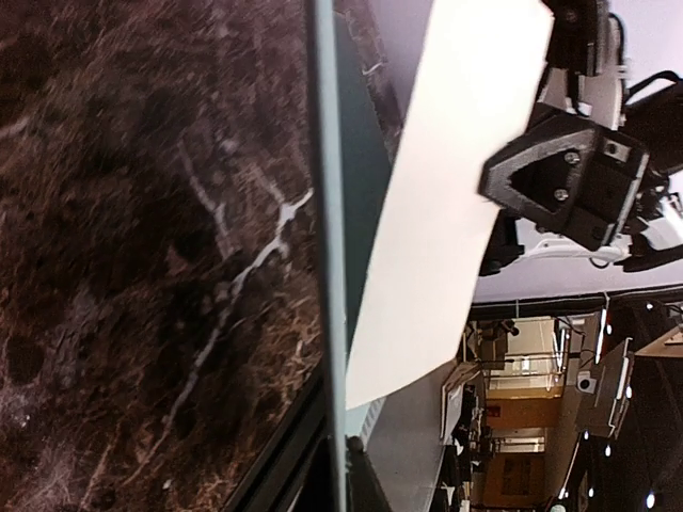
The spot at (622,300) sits 59.5 centimetres from the camera.
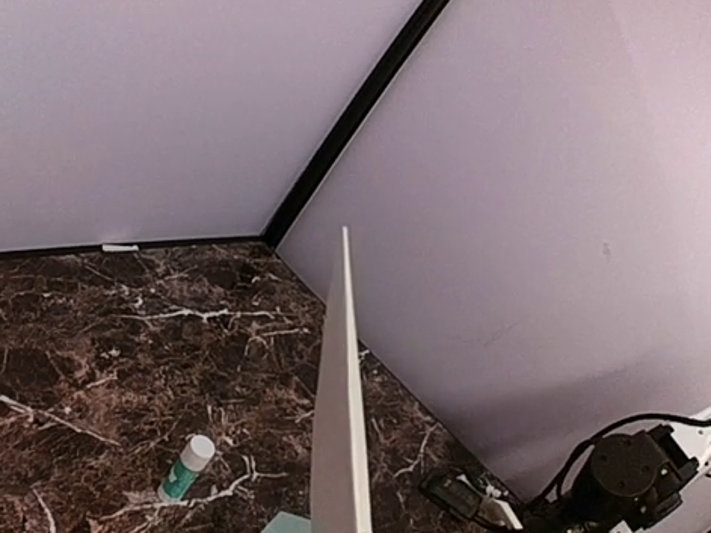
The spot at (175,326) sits 64.1 centimetres from the camera.
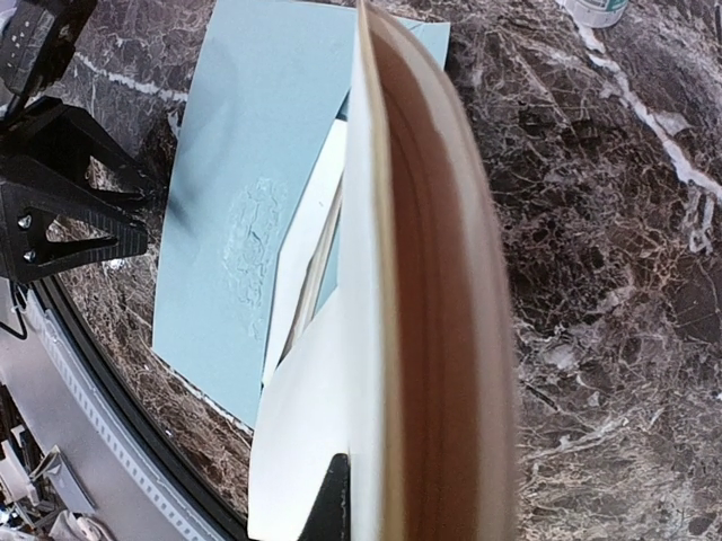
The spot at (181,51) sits 17.7 centimetres from the camera.
